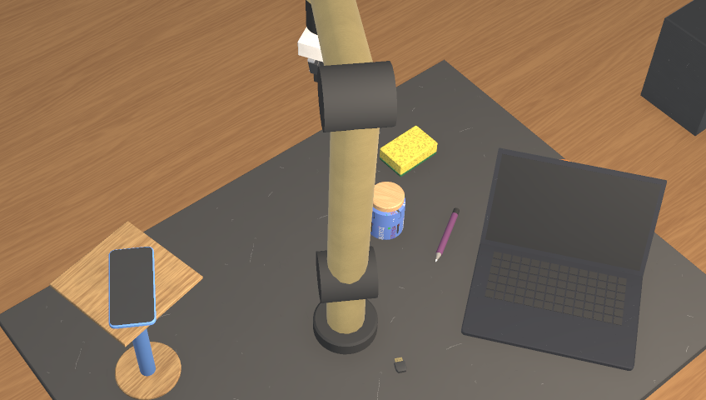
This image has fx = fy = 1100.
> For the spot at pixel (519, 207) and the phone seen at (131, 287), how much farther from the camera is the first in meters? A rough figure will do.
0.4
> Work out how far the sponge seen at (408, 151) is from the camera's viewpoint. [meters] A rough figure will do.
2.3
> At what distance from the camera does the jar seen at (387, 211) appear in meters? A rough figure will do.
2.1
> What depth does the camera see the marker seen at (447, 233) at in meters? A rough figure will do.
2.2
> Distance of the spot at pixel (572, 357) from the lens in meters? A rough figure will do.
2.0
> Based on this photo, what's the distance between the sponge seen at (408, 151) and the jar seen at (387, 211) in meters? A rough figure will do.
0.2
